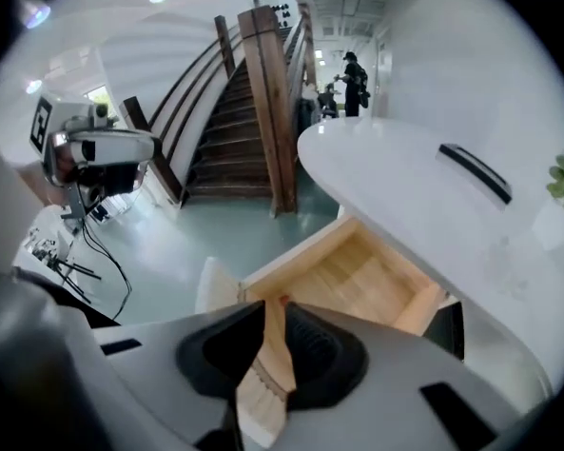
Operator: Say the depth of the spot at pixel [237, 141]. (in cm)
Robot: 145
Operator: Say the depth of the spot at pixel [161, 205]. (in cm)
Robot: 168
Operator: Say the depth of the spot at pixel [210, 191]. (in cm)
Robot: 152
Operator: Say the depth of the spot at pixel [335, 266]. (in cm)
Robot: 30
Operator: Say the depth of the spot at pixel [400, 163]. (in cm)
Robot: 14
Operator: Say the depth of the spot at pixel [310, 133]. (in cm)
Robot: 22
Operator: What distance is the spot at pixel [205, 211] from the camera at? (in cm)
Robot: 144
